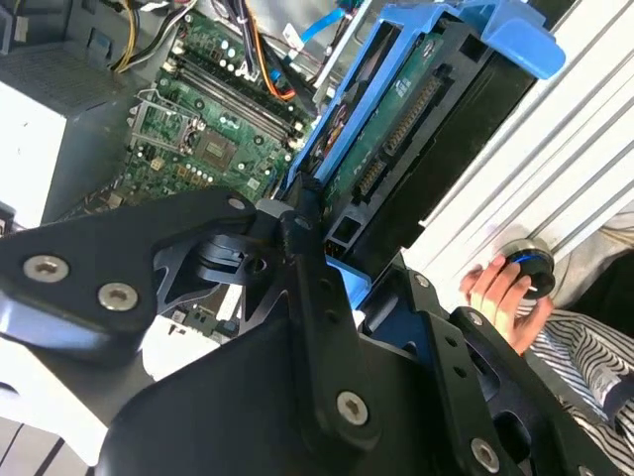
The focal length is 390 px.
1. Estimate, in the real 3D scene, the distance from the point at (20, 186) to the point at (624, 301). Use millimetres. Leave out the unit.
893
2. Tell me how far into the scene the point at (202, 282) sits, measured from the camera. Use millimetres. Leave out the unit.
109
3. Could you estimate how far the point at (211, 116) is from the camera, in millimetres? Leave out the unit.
440
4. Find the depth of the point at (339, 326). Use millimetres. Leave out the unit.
82
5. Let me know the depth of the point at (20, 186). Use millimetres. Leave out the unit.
344
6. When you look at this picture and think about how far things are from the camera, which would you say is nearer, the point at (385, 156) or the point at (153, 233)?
point at (153, 233)
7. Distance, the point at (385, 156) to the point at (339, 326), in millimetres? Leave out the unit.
59
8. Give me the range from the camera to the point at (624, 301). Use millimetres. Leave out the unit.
687
